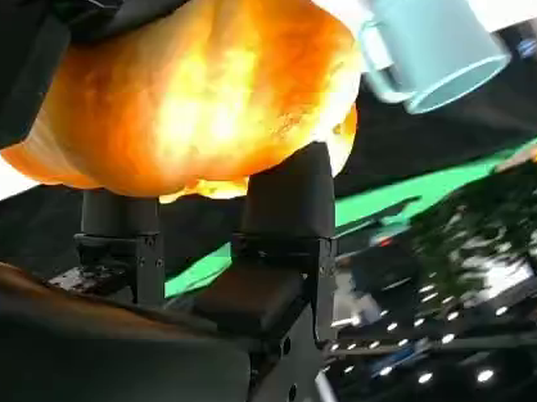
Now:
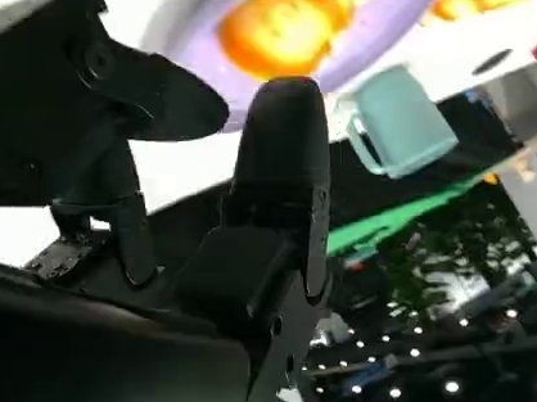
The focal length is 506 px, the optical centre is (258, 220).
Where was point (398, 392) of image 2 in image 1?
[430, 377]
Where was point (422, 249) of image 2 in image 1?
[460, 232]
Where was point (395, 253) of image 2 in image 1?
[430, 235]
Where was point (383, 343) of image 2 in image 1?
[415, 327]
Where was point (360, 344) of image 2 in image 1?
[391, 327]
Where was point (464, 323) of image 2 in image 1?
[501, 311]
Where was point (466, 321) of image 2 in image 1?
[504, 310]
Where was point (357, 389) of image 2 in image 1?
[386, 372]
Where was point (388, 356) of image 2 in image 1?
[420, 340]
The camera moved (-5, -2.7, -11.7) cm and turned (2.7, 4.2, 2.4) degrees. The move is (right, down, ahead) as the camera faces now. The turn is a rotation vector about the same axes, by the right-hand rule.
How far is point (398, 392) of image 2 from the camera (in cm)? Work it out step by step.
Same point in image 1: (430, 377)
Lens distortion: small
Without the rotation = (430, 377) rotated by (-2.7, -4.2, -2.4) degrees = (399, 393)
Disparity in x = 399 - 398 = 1 px, too small to triangulate
Depth by eye ≈ 443.7 cm
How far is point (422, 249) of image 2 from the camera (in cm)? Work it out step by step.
Same point in image 1: (460, 232)
Lens distortion: small
Without the rotation = (460, 232) rotated by (-2.7, -4.2, -2.4) degrees = (419, 248)
Disparity in x = 419 - 422 = -3 px, too small to triangulate
Depth by eye ≈ 408.5 cm
